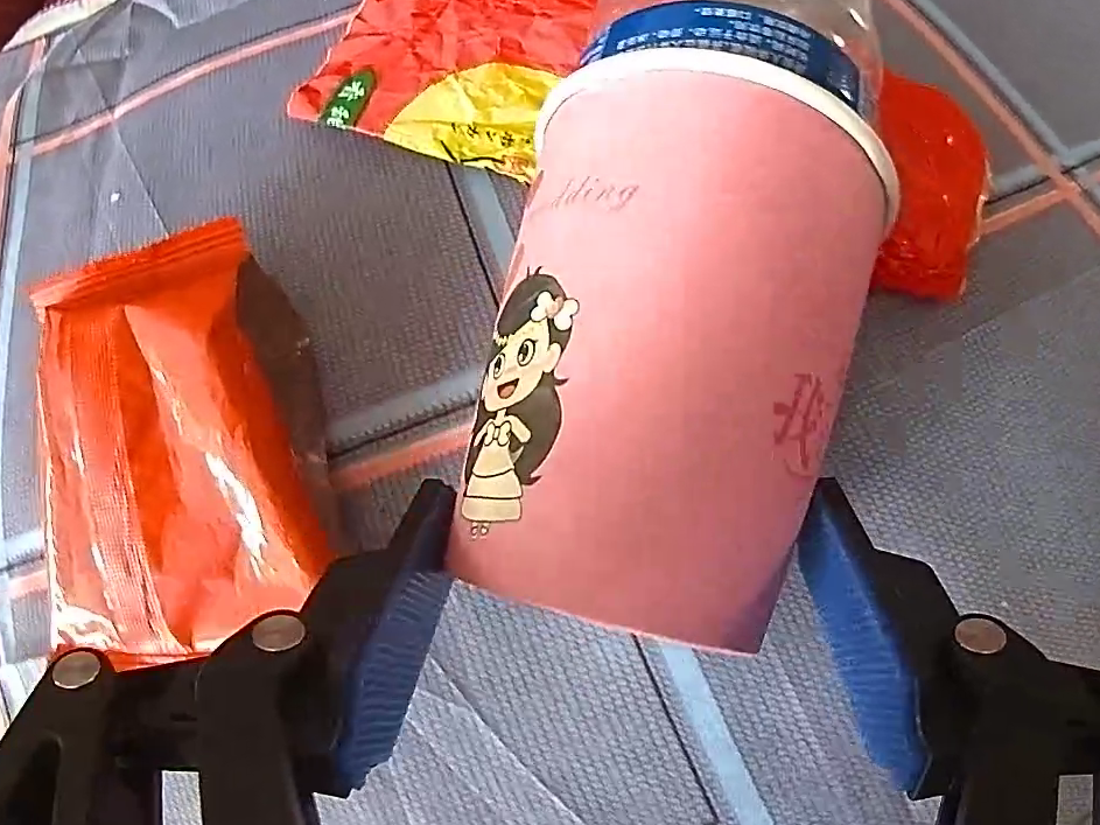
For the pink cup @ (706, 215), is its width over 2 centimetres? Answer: Yep.
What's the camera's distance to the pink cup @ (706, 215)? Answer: Its depth is about 10.0 centimetres.
